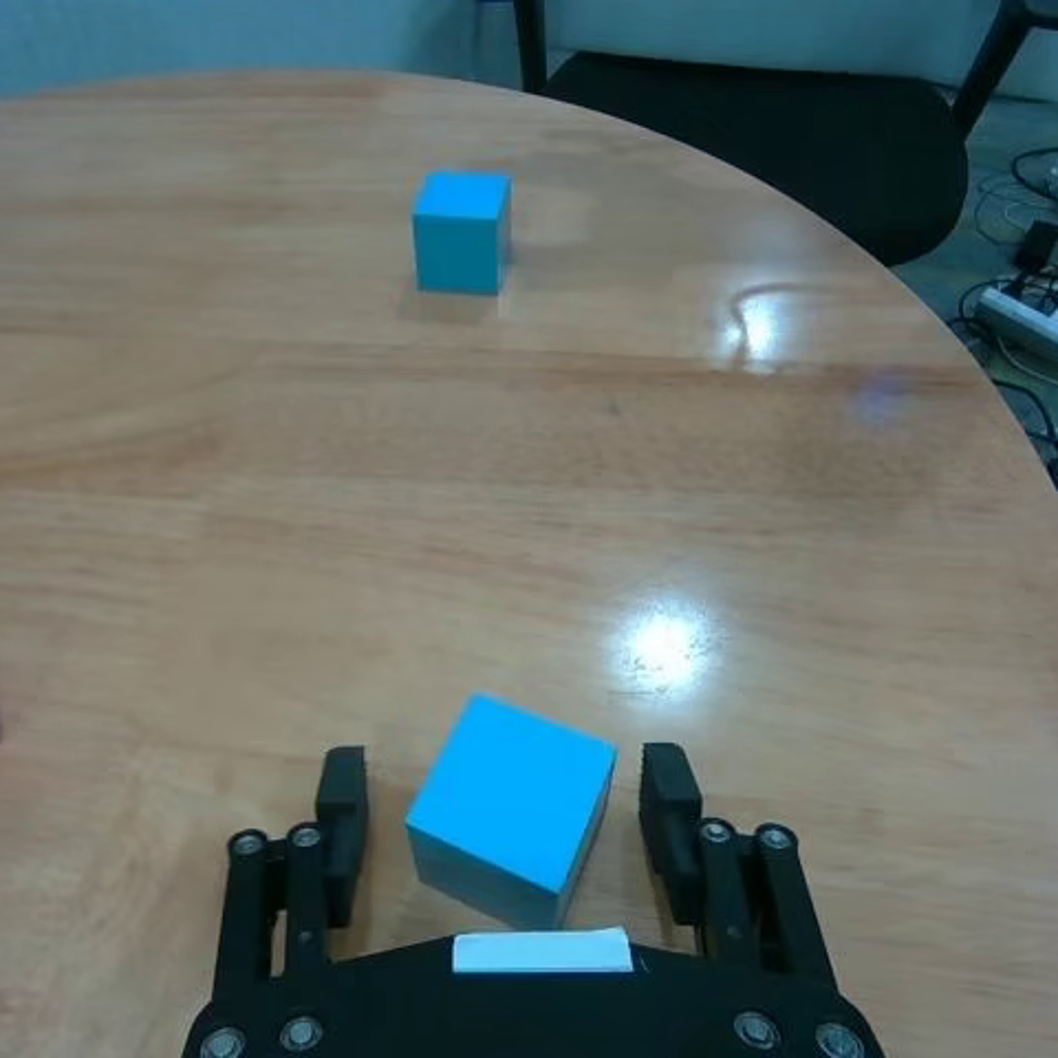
Input: Do you know how wide the block at (510, 805) is?
A) 1.7cm
B) 1.0cm
C) 3.0cm
D) 0.6cm
Output: C)
Input: Quick check: how far is the black chair at (792, 113) from the block at (510, 805)?
A) 226.8cm
B) 59.5cm
C) 116.1cm
Output: C)
